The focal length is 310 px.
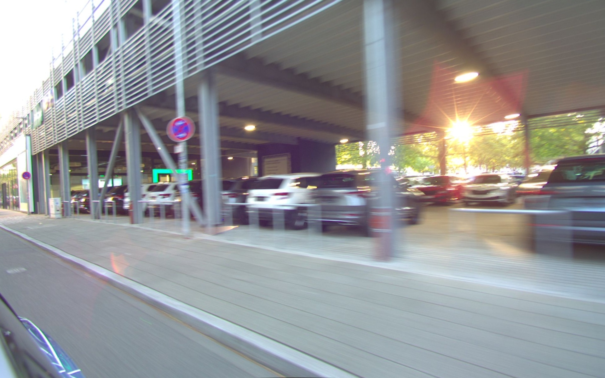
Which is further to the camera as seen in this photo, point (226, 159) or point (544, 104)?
point (226, 159)

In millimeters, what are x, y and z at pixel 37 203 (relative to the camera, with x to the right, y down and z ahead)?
(-19895, 1175, 24075)

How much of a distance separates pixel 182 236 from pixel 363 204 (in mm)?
4859

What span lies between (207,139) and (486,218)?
8700 millimetres

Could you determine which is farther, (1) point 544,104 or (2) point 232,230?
(1) point 544,104

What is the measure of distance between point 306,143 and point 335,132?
5858 mm

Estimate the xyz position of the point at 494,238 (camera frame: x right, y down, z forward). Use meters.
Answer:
(4.10, 1.03, 6.56)

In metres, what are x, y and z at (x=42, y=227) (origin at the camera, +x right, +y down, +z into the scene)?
(-11.18, 1.68, 13.74)

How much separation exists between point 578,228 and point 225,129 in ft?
65.4

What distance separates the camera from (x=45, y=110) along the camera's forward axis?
2018 cm

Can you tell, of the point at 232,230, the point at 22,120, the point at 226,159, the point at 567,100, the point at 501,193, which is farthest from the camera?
the point at 226,159

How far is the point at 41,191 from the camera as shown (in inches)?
944

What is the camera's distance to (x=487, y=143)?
33.5 m

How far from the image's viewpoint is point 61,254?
24.3 ft

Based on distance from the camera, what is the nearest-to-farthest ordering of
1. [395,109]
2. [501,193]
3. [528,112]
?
[395,109], [501,193], [528,112]

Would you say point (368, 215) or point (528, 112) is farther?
point (528, 112)

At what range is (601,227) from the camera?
4.21 m

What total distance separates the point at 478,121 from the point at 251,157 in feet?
76.5

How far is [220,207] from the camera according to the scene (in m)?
8.74

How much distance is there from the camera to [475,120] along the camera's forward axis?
847 inches

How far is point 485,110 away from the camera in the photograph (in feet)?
62.6

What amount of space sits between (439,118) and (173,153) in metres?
22.8

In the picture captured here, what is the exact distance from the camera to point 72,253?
7.56 metres
